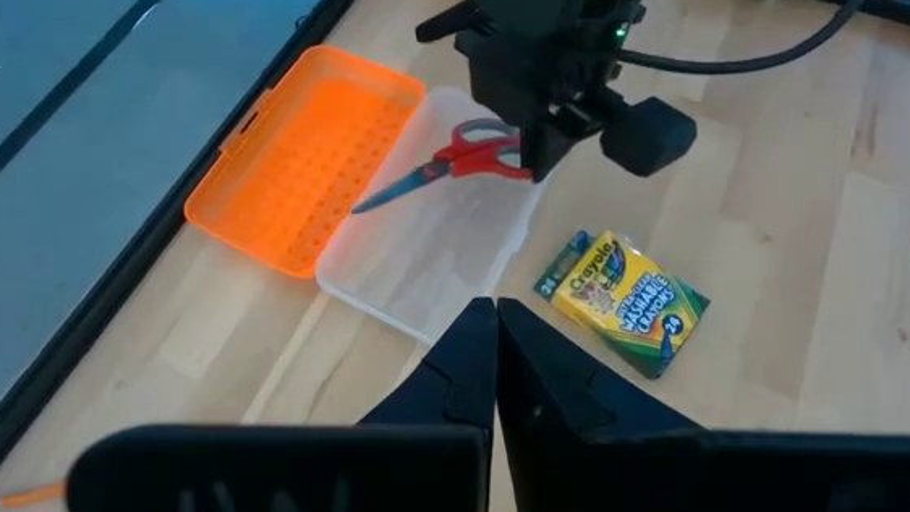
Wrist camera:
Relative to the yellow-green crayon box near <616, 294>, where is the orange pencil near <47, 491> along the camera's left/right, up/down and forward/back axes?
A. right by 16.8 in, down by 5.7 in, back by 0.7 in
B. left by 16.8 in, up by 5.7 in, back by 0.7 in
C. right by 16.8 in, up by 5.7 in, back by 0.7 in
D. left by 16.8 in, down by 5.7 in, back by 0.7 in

D

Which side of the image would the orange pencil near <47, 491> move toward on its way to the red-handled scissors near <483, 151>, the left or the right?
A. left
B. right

B

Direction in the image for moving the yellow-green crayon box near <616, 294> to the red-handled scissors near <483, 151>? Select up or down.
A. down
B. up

B

